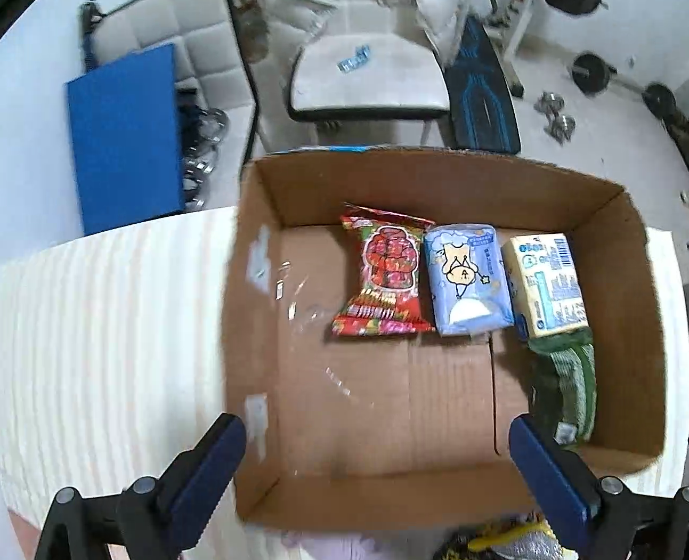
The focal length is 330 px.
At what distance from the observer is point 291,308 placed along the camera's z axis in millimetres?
293

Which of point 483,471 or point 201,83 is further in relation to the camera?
point 201,83

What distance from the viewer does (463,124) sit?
96.8 cm

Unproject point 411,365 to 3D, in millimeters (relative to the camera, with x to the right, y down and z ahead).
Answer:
(58, 74, 275)

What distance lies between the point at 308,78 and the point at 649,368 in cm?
86.6

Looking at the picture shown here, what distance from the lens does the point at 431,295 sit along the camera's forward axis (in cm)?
28.5

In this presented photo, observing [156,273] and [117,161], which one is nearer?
[156,273]

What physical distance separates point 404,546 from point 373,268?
0.260 metres

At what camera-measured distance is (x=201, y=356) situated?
0.943 feet

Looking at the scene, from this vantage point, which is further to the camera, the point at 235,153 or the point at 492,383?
the point at 235,153

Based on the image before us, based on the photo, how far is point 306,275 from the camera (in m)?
0.302

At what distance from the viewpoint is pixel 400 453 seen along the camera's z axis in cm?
25.7

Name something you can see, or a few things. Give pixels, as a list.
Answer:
- cardboard box (635,332)

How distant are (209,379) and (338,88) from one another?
709 mm

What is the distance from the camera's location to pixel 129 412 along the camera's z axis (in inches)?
10.78

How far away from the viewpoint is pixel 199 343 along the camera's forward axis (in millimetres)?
291

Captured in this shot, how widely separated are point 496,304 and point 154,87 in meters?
0.704

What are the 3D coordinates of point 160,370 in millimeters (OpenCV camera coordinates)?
(-188, 84, 285)
